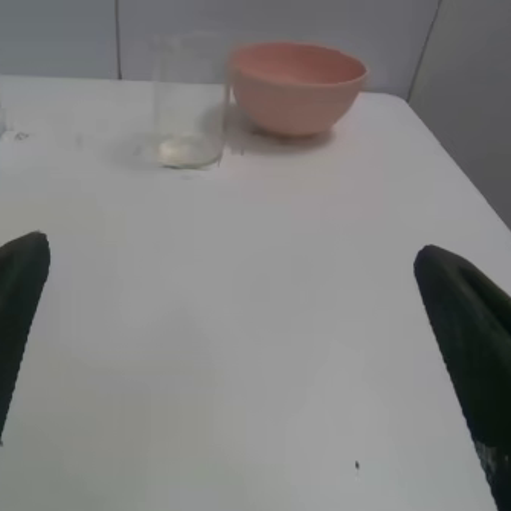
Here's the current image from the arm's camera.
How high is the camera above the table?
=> around 235mm
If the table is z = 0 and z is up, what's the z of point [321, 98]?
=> around 62mm
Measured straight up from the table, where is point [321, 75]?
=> around 47mm
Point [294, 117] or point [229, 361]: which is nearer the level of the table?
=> point [229, 361]
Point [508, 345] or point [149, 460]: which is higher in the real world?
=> point [508, 345]
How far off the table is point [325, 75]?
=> around 47mm
